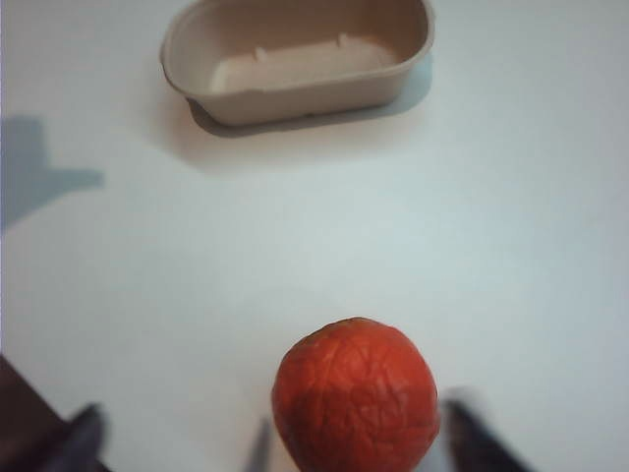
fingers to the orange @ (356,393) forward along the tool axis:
2.1 in
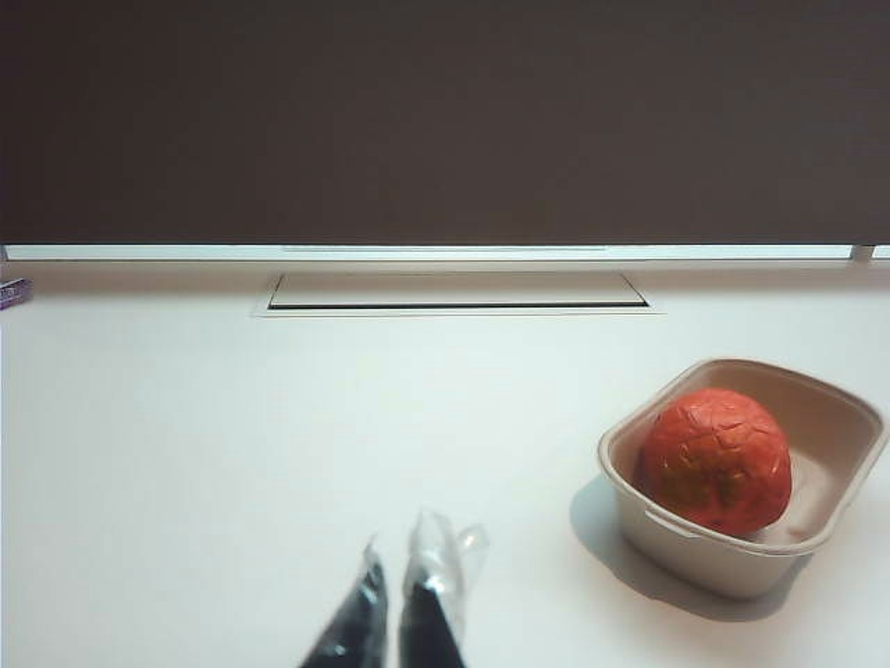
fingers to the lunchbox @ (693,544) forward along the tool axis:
5.6 in
